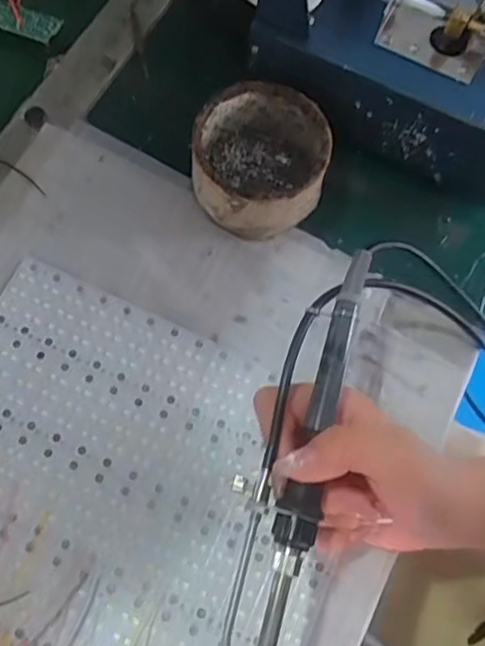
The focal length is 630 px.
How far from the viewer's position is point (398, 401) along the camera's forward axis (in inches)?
14.85

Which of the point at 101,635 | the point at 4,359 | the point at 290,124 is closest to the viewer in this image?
the point at 101,635

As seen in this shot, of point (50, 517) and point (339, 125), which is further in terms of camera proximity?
point (339, 125)

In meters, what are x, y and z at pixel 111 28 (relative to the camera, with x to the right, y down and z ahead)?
(-0.095, -0.213, 0.443)

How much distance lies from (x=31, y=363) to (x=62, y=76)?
20.4 cm

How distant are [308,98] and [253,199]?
0.079m

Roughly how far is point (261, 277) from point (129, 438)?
0.127m

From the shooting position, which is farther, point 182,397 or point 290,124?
point 290,124

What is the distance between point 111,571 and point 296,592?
0.325ft

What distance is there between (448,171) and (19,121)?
0.940ft

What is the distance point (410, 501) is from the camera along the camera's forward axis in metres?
0.303

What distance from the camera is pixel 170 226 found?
40.0 cm

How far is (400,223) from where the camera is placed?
422mm

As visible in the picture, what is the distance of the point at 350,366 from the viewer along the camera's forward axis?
1.238 ft

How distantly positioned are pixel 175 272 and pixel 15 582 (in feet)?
0.628

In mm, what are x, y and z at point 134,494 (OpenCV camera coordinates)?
(-59, 94, 349)

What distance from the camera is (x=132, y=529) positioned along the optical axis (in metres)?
0.343

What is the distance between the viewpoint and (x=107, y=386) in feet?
1.199

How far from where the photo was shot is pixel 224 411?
0.367 metres

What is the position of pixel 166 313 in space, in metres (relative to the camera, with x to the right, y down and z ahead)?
(-0.046, -0.006, 0.380)

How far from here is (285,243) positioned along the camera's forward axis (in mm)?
407

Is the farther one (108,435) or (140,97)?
(140,97)

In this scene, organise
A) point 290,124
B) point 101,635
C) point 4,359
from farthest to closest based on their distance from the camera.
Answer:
1. point 290,124
2. point 4,359
3. point 101,635
